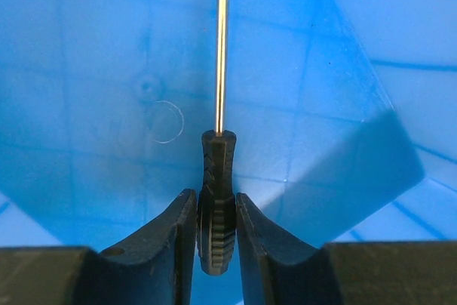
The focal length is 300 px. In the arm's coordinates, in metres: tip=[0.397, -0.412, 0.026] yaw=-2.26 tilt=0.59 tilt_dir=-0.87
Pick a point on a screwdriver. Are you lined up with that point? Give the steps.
Screwdriver: pixel (216, 204)
Going straight down, the gripper lands at: (215, 197)
Gap right in the image: about -0.001 m
Gap up in the image: about 0.003 m
Image right, in the arm's axes = (cos(yaw), sin(yaw)) = (cos(-2.26), sin(-2.26)) = (-0.636, -0.772)
Image up, in the arm's axes = (-sin(yaw), cos(yaw)) = (0.772, -0.636)
Move = gap right * image right + gap up * image up = -0.001 * (-0.636, -0.772) + 0.003 * (0.772, -0.636) = (0.003, -0.001) m
Target = tip + move = (0.397, -0.412) + (0.003, -0.001) = (0.400, -0.413) m
Distance to move = sqrt(0.003^2 + (-0.001)^2) = 0.003 m
Lined up (within 0.02 m)? 0.003 < 0.02, so yes
